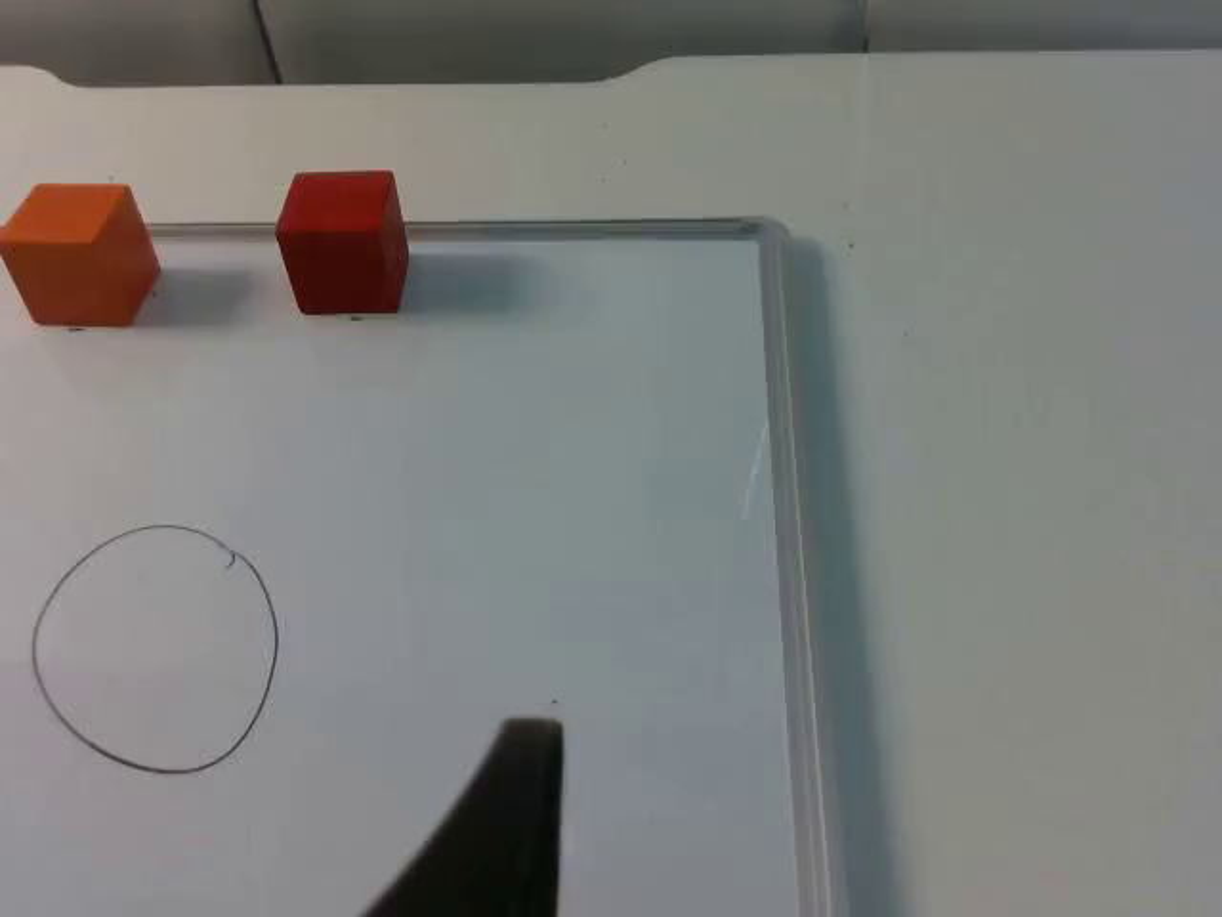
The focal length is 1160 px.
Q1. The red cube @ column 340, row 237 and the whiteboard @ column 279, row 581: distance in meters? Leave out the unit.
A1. 0.17

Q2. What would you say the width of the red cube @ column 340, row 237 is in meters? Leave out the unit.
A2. 0.06

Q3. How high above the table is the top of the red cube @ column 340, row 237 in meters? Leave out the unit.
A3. 0.06

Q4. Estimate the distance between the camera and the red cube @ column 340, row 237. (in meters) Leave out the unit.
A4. 0.54

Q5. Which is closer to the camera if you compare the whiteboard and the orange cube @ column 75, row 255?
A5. whiteboard

